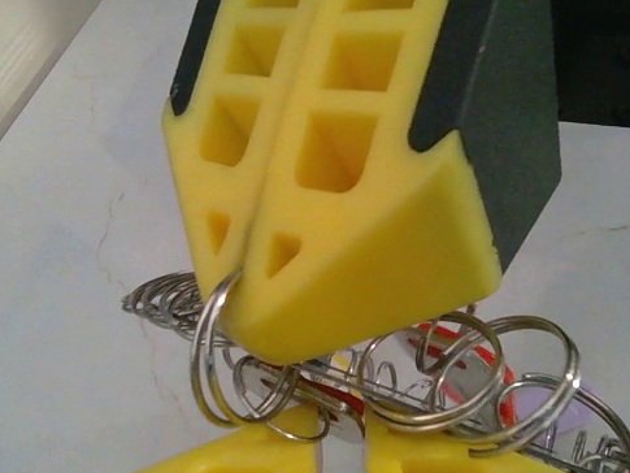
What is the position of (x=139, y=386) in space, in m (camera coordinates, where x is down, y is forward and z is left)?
(0.090, 0.310, 0.105)

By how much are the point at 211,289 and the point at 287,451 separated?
2.5cm

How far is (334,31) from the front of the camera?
0.220 feet

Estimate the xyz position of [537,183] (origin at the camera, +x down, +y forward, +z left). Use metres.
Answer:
(-0.009, 0.081, -0.036)

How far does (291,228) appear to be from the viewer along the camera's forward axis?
64mm

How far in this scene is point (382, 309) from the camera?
0.229 ft

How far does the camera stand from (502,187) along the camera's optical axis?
2.70 inches

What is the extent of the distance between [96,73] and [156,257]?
30.1 cm

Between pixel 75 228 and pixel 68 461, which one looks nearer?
pixel 68 461

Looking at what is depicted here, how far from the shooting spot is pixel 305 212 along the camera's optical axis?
0.207 feet

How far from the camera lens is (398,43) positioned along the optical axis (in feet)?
0.21

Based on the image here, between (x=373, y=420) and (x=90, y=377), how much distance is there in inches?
11.66

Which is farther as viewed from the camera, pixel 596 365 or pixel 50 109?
pixel 50 109

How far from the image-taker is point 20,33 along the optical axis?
2.020ft

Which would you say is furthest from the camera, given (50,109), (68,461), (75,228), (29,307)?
(50,109)

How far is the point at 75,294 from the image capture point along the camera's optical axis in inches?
14.88

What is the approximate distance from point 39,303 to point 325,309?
385 millimetres
